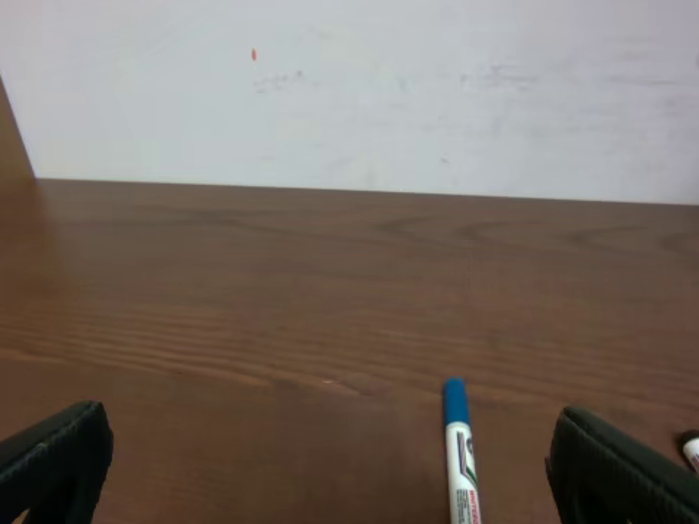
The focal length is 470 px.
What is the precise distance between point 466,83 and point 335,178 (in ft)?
0.64

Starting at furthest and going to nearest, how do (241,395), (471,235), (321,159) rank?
1. (321,159)
2. (471,235)
3. (241,395)

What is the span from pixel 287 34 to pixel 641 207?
46.6 cm

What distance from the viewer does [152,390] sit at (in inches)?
12.81

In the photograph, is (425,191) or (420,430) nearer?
(420,430)

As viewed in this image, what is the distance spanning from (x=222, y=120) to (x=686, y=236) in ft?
1.82

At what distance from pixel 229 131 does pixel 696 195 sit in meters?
0.58

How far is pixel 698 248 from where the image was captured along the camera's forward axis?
1.614ft

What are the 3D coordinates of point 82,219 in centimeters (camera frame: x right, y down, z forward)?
(-33.5, -5.4, 57.3)

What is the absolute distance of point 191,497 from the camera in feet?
0.84

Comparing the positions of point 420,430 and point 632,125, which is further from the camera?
point 632,125

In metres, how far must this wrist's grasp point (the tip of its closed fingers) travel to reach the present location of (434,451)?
0.21

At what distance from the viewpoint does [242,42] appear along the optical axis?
558mm

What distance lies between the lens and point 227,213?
57.8 cm

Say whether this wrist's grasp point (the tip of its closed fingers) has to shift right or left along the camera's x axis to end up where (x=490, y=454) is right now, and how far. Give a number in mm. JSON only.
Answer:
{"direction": "right", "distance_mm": 89}

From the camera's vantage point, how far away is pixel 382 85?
56.0 cm

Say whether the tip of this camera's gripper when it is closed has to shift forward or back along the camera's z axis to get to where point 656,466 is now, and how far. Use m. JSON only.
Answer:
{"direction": "back", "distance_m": 0.023}

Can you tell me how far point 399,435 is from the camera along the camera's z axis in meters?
0.29

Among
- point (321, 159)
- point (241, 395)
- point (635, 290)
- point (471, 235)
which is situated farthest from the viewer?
point (321, 159)

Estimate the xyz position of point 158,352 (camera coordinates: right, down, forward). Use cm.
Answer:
(-14.9, 7.1, 35.9)

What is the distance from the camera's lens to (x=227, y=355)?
14.06 inches

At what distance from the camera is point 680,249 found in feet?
1.61

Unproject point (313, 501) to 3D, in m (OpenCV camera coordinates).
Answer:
(-0.020, 0.130, 0.255)

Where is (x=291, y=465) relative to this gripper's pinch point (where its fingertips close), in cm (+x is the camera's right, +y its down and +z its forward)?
(-2.8, 8.5, 17.9)

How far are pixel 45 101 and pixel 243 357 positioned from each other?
21.08 inches

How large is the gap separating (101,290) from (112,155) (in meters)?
0.31
